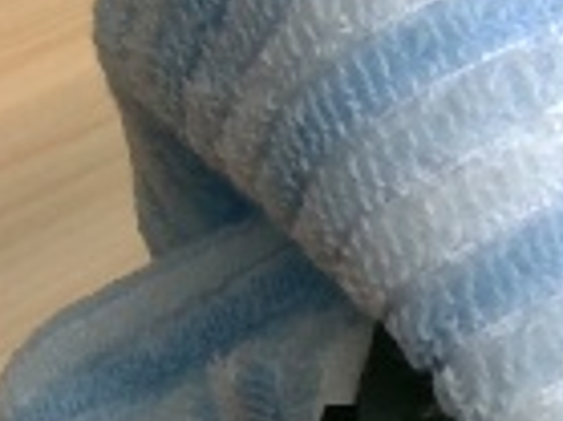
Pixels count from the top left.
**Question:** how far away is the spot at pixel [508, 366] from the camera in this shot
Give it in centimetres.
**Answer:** About 7.9 cm.

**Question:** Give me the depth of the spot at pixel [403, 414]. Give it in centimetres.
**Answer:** About 7.9 cm.

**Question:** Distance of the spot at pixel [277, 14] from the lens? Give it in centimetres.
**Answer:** Around 9.0 cm.

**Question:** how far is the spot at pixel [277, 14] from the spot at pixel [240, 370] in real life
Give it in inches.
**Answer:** My estimate is 2.2 in.

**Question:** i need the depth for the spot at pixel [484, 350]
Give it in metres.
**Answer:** It's roughly 0.080 m from the lens.

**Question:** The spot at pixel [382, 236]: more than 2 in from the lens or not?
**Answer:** Yep

